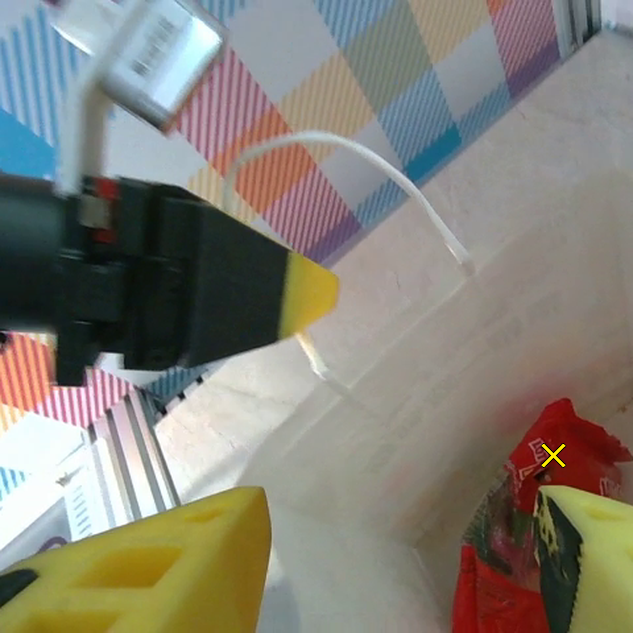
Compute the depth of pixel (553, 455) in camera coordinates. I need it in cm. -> 29.8
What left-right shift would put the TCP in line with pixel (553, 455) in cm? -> right 9.1
